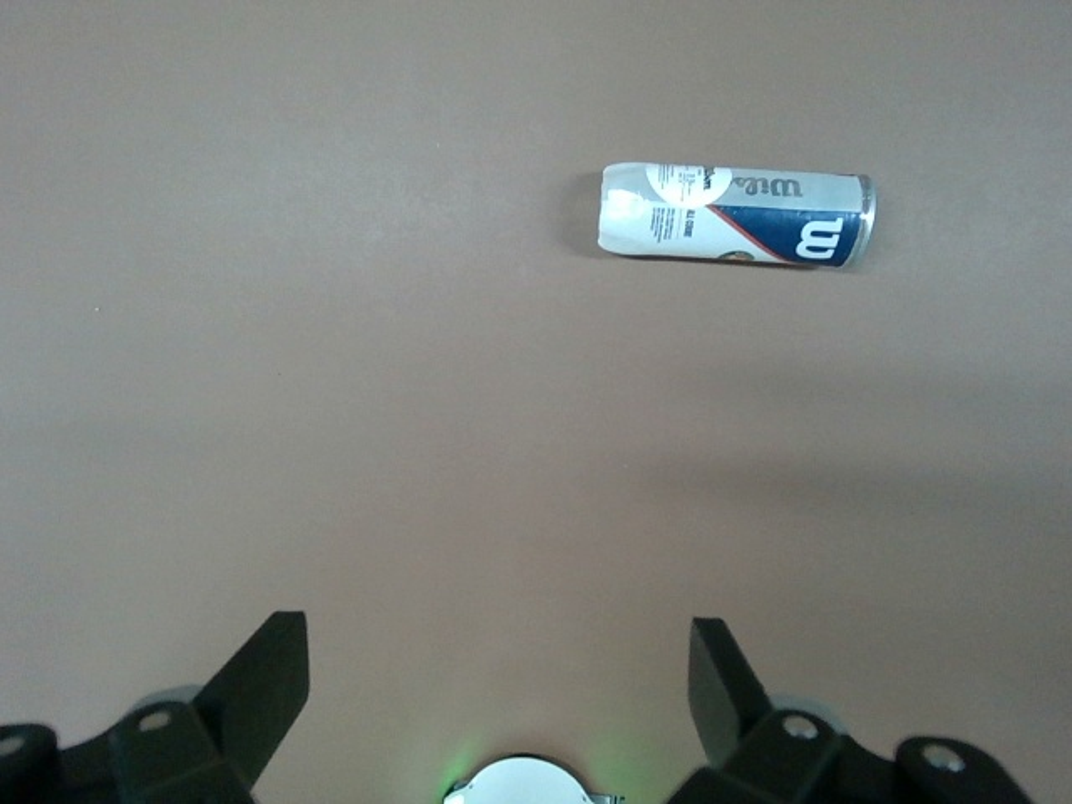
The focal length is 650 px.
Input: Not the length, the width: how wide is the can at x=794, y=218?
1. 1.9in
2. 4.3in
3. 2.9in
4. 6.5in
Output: 3
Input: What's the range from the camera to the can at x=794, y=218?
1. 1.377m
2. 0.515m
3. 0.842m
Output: 2
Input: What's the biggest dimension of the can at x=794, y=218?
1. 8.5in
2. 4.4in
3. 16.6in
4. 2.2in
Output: 1
